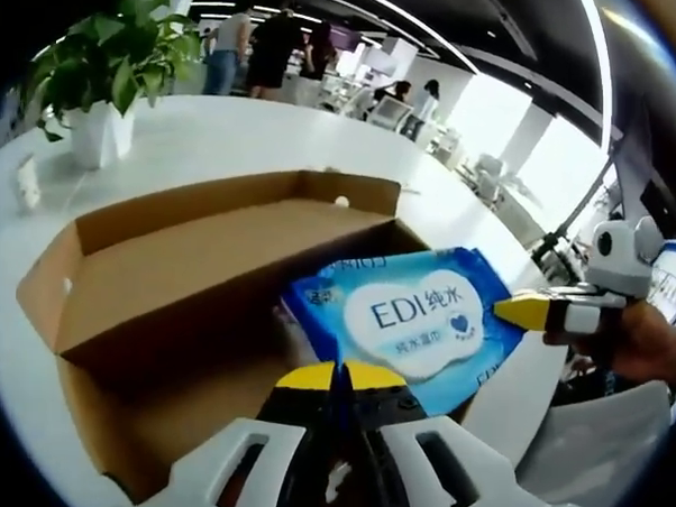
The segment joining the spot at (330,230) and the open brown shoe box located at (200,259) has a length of 10 cm.
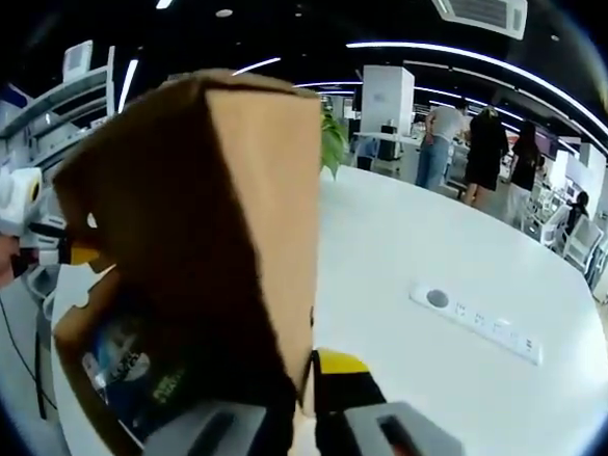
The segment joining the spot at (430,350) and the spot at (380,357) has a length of 7 cm.
